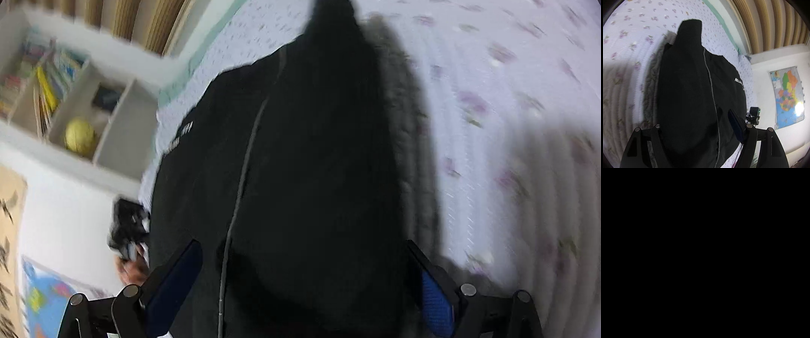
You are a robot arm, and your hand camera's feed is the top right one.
| depth at pixel 673,101 | 80 mm |
| pixel 676,100 to pixel 650,105 straight line | 55 mm |
| pixel 728,22 distance from lens | 550 mm |
| distance from camera to pixel 655,78 | 112 mm |
